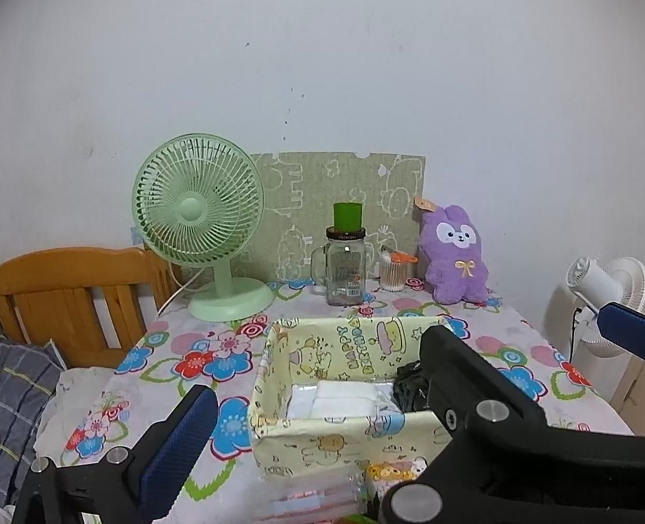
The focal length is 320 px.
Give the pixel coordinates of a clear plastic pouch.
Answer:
[308,500]

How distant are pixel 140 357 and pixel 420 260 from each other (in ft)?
1.96

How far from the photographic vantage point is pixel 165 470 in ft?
0.22

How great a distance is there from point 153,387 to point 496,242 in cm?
78.2

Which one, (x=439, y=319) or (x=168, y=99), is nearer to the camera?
(x=439, y=319)

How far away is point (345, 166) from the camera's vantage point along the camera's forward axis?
662 mm

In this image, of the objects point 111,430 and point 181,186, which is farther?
point 181,186

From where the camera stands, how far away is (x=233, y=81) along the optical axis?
0.59 m

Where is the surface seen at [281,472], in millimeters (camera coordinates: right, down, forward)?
(-37, 168, 218)

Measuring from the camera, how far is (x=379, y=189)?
0.68 m

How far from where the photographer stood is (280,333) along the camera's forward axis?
33.4 cm

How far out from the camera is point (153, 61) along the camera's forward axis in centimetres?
55.6

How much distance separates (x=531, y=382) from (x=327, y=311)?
1.212ft

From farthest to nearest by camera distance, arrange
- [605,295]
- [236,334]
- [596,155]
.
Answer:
[596,155]
[605,295]
[236,334]

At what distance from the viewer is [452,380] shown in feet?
0.24

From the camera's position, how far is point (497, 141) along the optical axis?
64.2 cm

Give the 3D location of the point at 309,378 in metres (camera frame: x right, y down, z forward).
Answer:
(-0.017, 0.136, 0.360)

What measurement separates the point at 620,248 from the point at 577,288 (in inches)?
15.93
